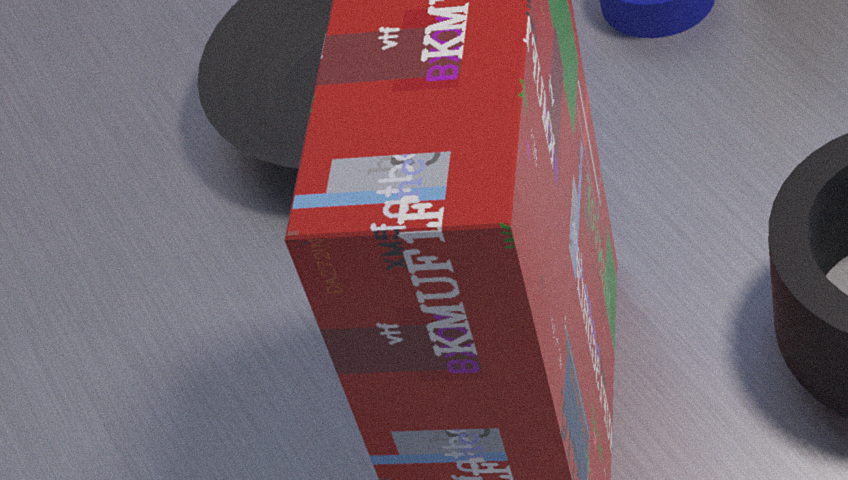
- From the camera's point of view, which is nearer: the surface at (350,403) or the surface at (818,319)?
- The surface at (350,403)
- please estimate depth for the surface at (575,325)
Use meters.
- 0.505 m
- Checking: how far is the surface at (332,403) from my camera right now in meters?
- 0.620 m
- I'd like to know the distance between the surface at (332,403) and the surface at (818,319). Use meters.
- 0.181 m
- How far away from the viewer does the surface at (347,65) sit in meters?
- 0.447 m
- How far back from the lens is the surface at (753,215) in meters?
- 0.640 m
